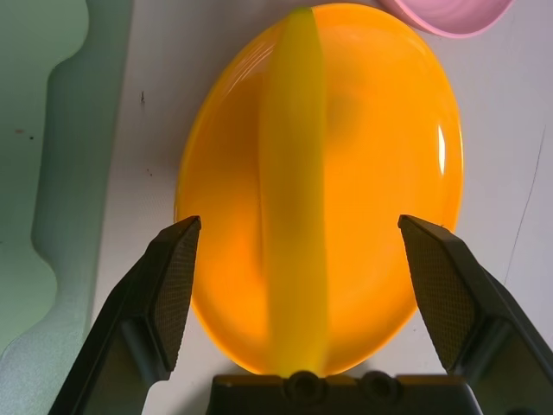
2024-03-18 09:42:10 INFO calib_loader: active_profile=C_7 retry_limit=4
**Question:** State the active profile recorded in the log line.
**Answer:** The active profile is C_7.

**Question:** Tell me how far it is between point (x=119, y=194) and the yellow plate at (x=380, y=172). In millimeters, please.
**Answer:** ~141 mm

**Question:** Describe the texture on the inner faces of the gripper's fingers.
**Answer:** A fine, bumpy grid

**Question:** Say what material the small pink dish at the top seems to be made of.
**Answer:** Smooth plastic

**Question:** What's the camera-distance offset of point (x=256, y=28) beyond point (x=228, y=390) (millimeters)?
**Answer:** ~85 mm

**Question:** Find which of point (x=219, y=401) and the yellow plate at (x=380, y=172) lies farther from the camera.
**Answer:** The yellow plate at (x=380, y=172)

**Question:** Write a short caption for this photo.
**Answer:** Gripper above a long yellow object on a plate

